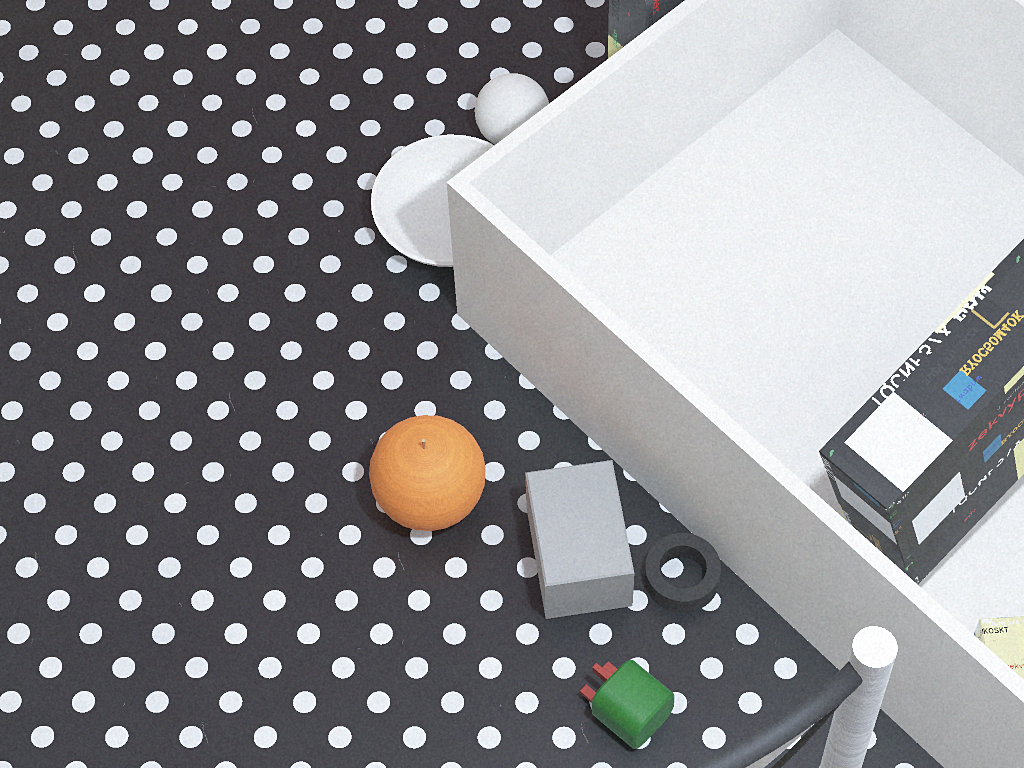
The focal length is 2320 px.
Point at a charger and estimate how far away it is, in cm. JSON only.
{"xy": [629, 701], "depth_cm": 150.5}
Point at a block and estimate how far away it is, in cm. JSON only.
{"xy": [579, 539], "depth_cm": 154.4}
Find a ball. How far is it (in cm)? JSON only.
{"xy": [507, 105], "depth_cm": 172.4}
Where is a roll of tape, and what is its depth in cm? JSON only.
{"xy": [682, 550], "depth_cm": 158.8}
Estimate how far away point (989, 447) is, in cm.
145.8
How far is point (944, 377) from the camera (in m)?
1.409
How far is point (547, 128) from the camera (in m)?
1.578
